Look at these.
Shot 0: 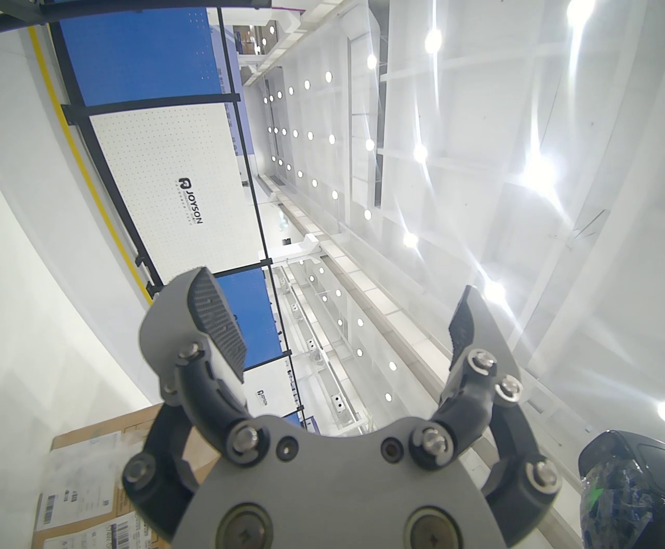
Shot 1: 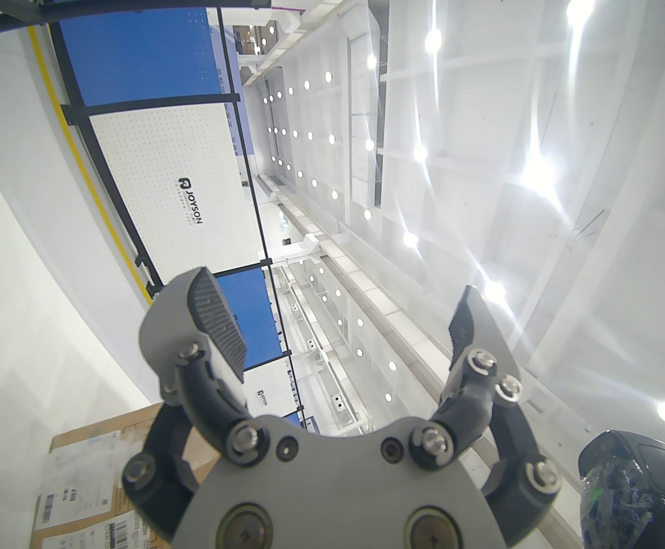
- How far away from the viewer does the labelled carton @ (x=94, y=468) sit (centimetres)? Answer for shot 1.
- Approx. 28cm
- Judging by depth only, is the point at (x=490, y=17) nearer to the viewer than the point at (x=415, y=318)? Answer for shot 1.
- Yes
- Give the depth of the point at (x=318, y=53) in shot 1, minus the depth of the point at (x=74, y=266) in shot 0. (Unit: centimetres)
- 422cm
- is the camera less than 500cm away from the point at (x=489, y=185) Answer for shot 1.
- Yes
